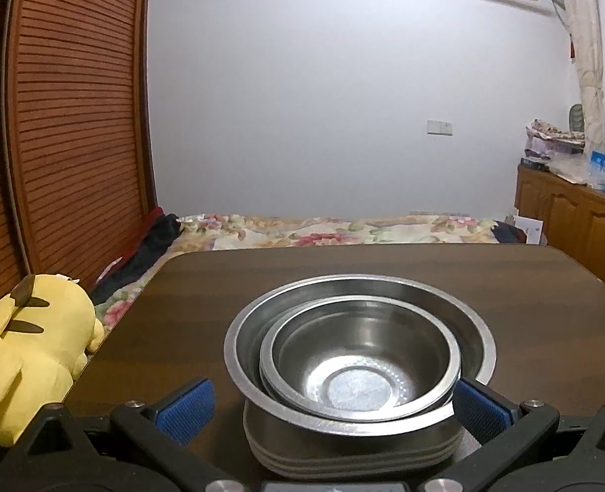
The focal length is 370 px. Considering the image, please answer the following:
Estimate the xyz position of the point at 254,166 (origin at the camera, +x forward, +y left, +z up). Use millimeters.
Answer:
(2283, 304, 498)

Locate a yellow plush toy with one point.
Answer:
(19, 348)

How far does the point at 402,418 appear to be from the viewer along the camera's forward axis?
0.176 m

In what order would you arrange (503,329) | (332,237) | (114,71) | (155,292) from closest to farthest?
(503,329) < (155,292) < (114,71) < (332,237)

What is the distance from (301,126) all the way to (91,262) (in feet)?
5.033

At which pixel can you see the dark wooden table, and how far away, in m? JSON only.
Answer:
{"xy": [557, 308], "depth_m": 0.376}

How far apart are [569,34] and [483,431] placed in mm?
2955

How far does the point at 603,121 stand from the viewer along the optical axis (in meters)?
1.614

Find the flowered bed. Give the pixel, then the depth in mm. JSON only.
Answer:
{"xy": [333, 228], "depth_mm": 1548}

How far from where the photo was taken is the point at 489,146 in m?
2.160

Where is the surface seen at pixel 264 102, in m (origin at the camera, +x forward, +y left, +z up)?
(2.152, 0.242, 0.880)

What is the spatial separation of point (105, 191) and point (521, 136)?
238.3 centimetres

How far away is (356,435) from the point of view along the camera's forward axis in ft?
0.529

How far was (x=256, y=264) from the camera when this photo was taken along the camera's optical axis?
53.7 centimetres

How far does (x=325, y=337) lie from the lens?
27.8 centimetres

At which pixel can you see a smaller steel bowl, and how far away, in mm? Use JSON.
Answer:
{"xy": [358, 358], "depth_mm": 275}

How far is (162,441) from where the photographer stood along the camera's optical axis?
2.90 inches

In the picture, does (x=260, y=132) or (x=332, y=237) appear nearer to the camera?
(x=332, y=237)

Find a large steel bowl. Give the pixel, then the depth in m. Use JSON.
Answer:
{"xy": [472, 333], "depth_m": 0.226}

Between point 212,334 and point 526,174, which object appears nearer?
point 212,334

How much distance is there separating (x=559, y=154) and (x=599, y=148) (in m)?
0.277

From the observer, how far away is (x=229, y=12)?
77.11 inches
